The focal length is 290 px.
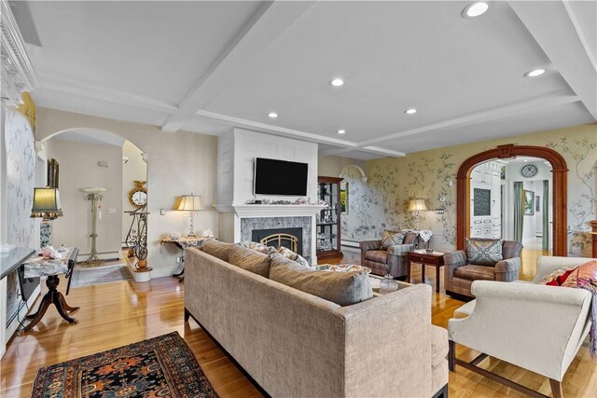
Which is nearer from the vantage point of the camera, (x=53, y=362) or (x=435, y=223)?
(x=53, y=362)

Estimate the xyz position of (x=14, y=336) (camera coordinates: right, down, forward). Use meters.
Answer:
(-2.69, 1.30, 2.73)

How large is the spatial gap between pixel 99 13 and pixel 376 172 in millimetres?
6989

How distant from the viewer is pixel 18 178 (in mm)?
2951

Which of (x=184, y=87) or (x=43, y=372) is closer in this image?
(x=43, y=372)

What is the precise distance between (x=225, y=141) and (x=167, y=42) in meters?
2.90

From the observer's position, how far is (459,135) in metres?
5.45

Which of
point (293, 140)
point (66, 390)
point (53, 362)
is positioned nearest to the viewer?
point (66, 390)

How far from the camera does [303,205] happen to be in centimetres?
586

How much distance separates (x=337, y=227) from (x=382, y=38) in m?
5.43

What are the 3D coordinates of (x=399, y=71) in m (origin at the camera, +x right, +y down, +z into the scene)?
(1.04, -1.32, 2.96)

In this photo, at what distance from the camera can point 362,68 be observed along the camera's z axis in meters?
2.90

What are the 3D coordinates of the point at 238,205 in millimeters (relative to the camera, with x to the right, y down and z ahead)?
(-1043, 113, 4988)

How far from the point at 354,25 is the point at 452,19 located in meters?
0.71

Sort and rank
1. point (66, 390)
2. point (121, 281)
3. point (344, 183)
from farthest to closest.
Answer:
point (344, 183) → point (121, 281) → point (66, 390)

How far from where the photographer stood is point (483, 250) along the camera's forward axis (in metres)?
3.86

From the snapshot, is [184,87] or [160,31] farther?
[184,87]

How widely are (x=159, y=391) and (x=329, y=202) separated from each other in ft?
19.3

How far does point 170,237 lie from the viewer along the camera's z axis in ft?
16.1

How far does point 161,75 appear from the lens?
306cm

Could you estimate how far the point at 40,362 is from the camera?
230cm

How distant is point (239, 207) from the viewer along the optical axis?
5004 millimetres

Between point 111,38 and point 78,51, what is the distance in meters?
0.48
